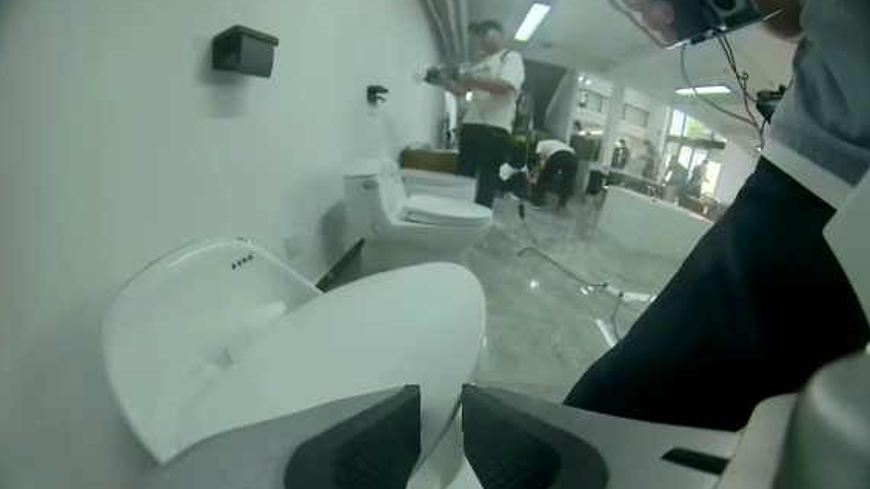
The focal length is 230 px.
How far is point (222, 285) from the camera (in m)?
0.322
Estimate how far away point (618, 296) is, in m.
1.321
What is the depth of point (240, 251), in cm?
35.5
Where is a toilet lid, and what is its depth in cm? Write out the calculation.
Position in the image: (433, 211)
Opposite edges: (403, 206), (491, 217)
Apparent span = sqrt((491 - 403)^2 + (217 - 206)^2) = 89 px
Physical span ≈ 42.0 cm
Depth = focal length * physical span / apparent span = 230 * 42.0 / 89 = 108.5 cm
